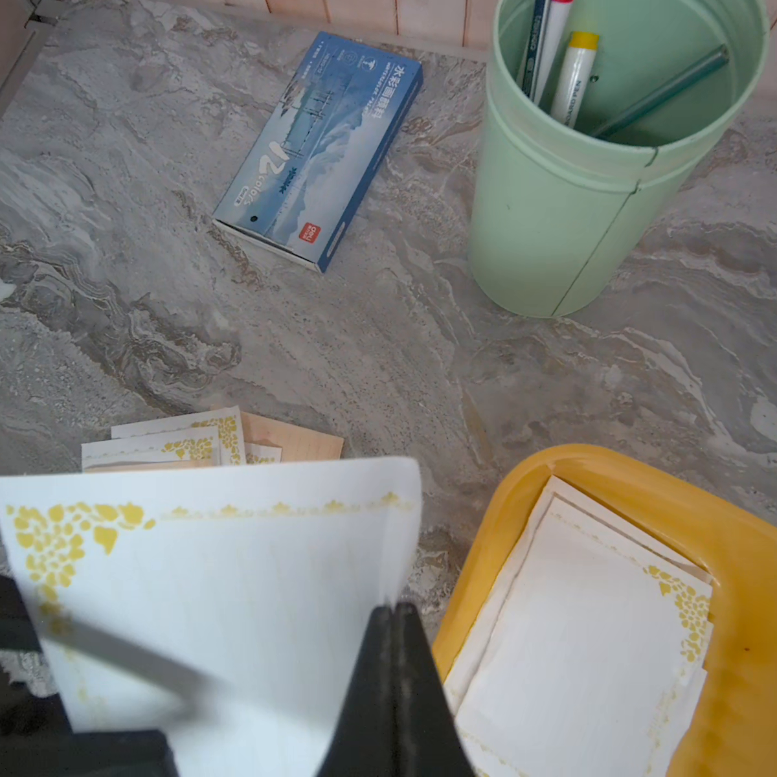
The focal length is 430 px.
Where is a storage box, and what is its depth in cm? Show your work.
Position in the image: (298, 187)
Endpoints: (266, 247), (370, 47)
Size in pixels = √((370 − 266)² + (247 − 47)²) = 225 px
True size ≈ 18.9 cm
Depth = focal length × true size / size in pixels = 430 × 18.9 / 225 = 36.1 cm
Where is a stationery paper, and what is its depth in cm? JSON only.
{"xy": [203, 584], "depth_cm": 9.6}
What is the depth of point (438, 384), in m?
0.311
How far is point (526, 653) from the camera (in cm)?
25.2
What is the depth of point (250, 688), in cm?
10.2
